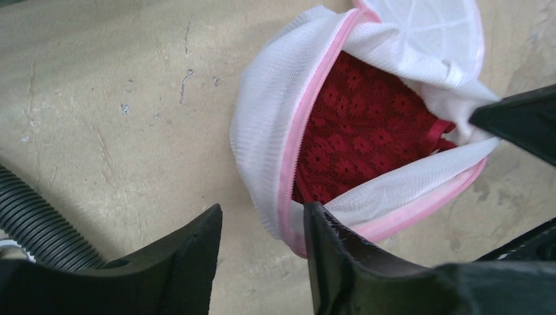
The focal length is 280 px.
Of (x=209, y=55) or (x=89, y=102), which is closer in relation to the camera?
(x=89, y=102)

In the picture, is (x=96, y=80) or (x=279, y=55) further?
(x=96, y=80)

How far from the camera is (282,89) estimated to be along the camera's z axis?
0.142 metres

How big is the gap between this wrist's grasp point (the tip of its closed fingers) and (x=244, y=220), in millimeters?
80

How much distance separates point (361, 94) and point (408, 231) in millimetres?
138

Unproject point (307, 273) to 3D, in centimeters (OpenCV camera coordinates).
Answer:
(2.1, 9.4, 23.2)

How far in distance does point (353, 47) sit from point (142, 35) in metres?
0.158

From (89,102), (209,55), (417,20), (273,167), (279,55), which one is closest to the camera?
(273,167)

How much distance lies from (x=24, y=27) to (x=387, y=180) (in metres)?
0.264

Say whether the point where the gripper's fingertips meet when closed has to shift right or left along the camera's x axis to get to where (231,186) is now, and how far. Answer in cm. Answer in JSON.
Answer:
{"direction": "left", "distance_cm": 3.2}

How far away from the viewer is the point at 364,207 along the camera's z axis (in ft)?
0.540

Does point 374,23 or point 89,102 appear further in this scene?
point 89,102

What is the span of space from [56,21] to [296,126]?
0.653 ft

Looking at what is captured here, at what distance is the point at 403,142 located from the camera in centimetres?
21.6

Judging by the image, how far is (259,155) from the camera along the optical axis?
0.460ft

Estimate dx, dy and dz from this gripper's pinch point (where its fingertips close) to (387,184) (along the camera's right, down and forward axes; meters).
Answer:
(0.072, -0.010, 0.023)

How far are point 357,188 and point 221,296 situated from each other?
0.435 ft

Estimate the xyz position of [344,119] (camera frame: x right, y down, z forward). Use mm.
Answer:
(46, -30, 210)

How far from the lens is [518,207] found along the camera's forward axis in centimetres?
30.1

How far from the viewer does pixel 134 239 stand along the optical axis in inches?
7.87

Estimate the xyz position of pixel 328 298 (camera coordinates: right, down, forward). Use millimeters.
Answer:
(17, 50, 102)

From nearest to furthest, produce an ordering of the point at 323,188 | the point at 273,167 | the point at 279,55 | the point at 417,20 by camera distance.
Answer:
1. the point at 273,167
2. the point at 279,55
3. the point at 323,188
4. the point at 417,20

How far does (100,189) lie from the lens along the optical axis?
197 millimetres

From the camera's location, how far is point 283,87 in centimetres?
14.2

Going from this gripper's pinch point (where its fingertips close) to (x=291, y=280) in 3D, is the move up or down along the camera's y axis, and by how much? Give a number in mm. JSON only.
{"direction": "down", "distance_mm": 73}

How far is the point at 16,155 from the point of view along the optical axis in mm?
185

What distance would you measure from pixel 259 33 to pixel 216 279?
0.202m
